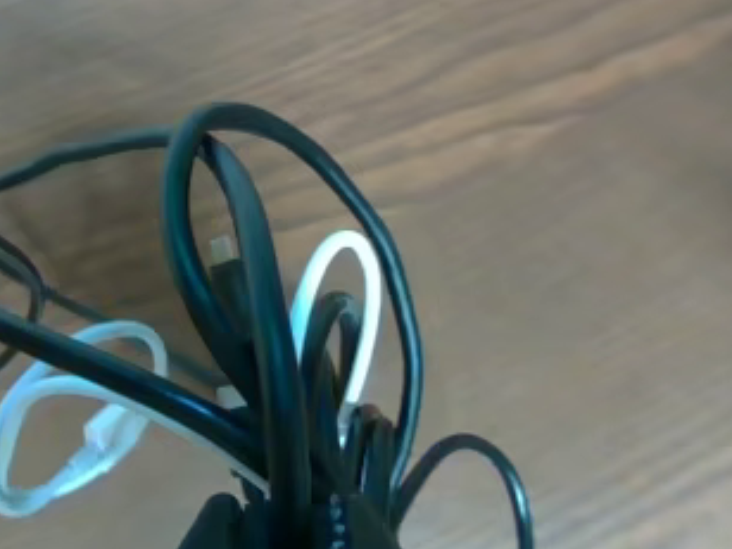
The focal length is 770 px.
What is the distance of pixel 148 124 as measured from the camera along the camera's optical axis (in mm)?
352

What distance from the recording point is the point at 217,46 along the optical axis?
370mm

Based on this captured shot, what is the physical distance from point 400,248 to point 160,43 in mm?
152

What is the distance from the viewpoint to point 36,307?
31.9cm

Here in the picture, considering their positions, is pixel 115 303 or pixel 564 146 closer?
pixel 115 303

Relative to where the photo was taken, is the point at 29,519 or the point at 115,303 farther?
the point at 115,303

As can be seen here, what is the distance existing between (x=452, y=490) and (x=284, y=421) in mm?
243

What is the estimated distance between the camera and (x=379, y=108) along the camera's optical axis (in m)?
0.373

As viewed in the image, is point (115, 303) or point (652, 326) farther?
point (652, 326)

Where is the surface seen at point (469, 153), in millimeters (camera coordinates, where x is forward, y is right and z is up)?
(373, 48, 58)

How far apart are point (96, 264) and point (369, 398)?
0.432 ft

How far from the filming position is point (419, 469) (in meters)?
0.325

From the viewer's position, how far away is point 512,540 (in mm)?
323

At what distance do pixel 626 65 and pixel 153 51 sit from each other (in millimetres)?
236

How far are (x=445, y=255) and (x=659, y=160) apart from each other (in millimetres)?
120

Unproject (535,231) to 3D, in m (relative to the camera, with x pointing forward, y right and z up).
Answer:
(0.366, 0.078, 0.020)

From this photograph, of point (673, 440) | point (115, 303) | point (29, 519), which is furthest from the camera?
point (673, 440)

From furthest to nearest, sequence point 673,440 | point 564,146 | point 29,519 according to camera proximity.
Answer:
point 564,146 > point 673,440 > point 29,519

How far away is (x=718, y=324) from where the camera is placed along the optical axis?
1.202 feet

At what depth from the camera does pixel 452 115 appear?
37.7cm

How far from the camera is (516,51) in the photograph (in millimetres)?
394

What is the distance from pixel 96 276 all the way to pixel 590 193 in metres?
0.231

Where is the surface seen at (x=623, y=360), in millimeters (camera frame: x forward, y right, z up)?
(354, 113, -38)
